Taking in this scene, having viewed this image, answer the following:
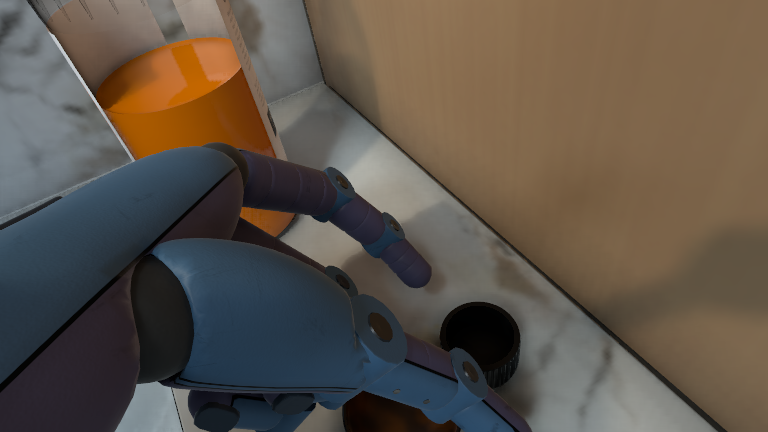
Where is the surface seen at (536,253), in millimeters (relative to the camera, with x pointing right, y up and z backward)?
(74, -18, -233)

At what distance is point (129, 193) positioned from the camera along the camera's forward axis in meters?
0.09

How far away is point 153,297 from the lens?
8.0 cm

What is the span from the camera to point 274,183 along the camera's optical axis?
5.76 inches

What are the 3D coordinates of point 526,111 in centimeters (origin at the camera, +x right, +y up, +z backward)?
(5.6, 4.1, -19.0)

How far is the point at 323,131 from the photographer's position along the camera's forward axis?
13.83 inches

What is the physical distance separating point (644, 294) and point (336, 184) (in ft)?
0.40

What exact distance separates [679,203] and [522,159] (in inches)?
2.80

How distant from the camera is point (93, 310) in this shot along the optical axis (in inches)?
2.75

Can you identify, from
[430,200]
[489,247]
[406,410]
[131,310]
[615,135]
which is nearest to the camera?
[131,310]

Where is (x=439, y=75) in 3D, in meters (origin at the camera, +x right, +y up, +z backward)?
(0.027, 0.069, -0.235)

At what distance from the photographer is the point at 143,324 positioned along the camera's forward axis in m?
0.08

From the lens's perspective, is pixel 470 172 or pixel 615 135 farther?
pixel 470 172

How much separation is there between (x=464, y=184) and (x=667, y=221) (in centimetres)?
12.3

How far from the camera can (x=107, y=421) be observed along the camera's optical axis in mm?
69

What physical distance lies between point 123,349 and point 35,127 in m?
0.32

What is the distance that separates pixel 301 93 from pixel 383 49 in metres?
0.14

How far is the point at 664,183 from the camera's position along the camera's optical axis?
14.7 centimetres

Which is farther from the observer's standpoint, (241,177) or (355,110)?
(355,110)

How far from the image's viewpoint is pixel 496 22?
0.18m

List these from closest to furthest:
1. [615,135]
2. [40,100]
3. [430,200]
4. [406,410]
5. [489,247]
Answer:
[615,135]
[406,410]
[489,247]
[430,200]
[40,100]

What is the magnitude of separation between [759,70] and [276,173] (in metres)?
0.13

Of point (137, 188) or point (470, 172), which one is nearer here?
point (137, 188)
